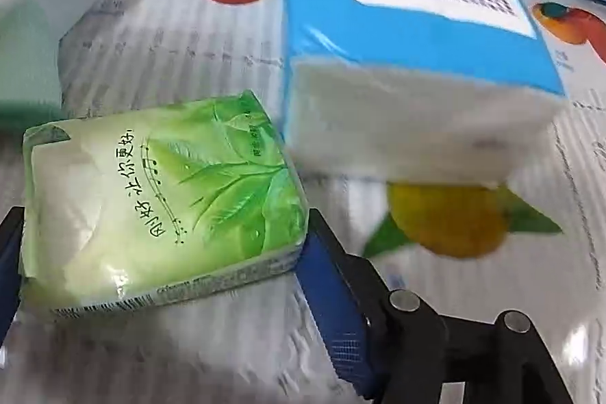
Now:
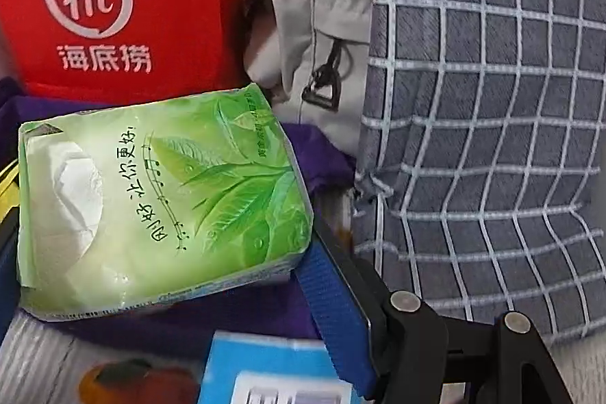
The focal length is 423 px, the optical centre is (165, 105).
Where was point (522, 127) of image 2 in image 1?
out of view
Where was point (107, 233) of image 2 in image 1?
moved
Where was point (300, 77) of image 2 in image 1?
out of view
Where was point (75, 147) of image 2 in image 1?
moved
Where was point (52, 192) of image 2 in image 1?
moved
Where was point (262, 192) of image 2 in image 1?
moved
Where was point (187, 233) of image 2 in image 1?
moved
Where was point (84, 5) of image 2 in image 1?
out of view
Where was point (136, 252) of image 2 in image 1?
moved
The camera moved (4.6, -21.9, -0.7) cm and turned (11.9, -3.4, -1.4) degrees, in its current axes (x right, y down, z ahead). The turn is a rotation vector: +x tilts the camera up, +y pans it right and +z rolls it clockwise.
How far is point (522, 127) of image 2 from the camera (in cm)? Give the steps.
Same point in image 1: out of view, so can't triangulate
Estimated depth ≈ 25.0 cm
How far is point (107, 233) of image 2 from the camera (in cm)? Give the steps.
Same point in image 1: it moved, so can't triangulate
Estimated depth ≈ 9.8 cm
